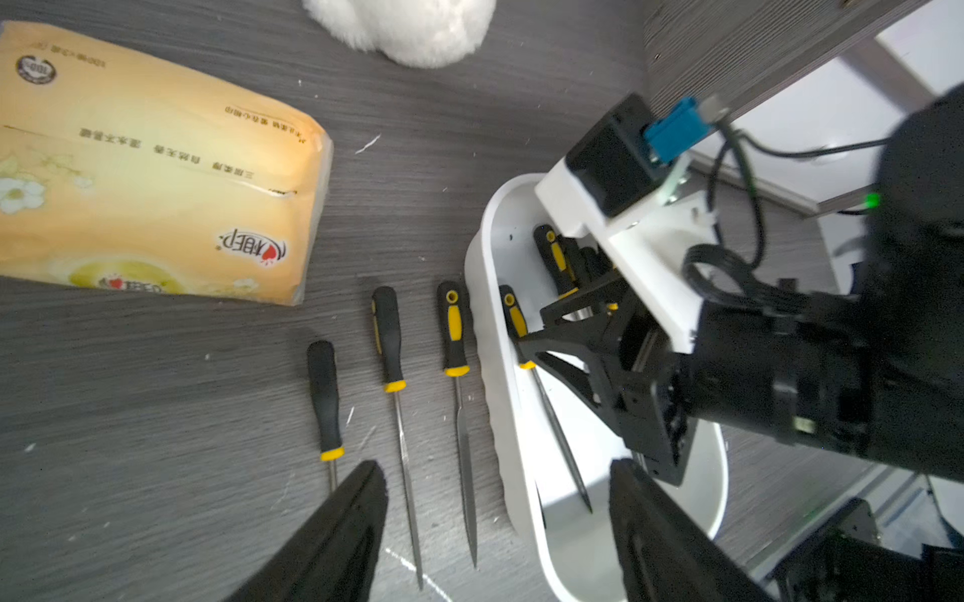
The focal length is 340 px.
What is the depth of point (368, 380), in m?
0.213
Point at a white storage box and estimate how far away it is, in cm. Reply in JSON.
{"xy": [574, 540], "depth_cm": 23.3}
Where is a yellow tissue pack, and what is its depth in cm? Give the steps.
Location: (165, 174)
Edge pixels: (142, 291), (169, 63)
Apparent size = sqrt((169 - 142)^2 + (291 - 63)^2) = 230 px
Physical size: about 10.4 cm
Distance = focal length * physical size / apparent size = 340 * 10.4 / 230 = 15.4 cm
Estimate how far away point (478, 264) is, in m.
0.210
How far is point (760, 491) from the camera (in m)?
0.345
